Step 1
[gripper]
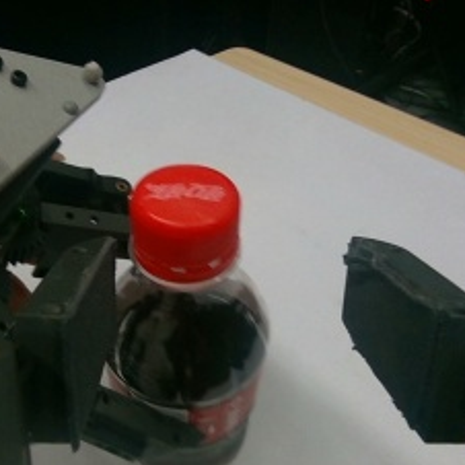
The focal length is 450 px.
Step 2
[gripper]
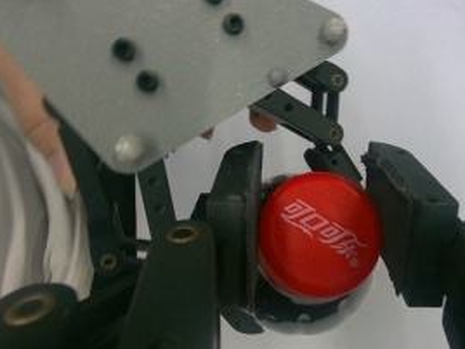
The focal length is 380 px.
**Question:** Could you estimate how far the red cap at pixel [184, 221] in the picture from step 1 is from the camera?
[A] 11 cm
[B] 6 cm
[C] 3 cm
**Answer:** A

